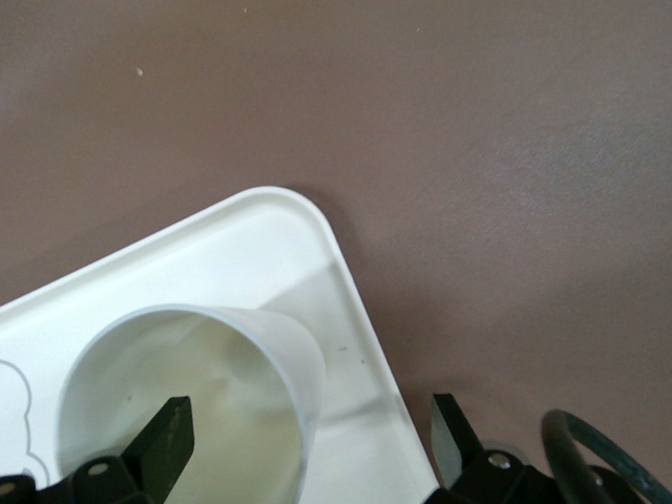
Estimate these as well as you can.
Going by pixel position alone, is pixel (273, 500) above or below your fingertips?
below

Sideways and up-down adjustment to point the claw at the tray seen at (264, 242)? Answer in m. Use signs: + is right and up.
(-0.025, +0.061)

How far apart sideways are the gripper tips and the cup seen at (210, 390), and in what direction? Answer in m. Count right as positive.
-0.049

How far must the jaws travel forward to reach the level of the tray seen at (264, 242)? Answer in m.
0.041

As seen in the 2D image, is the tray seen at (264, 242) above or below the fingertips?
above

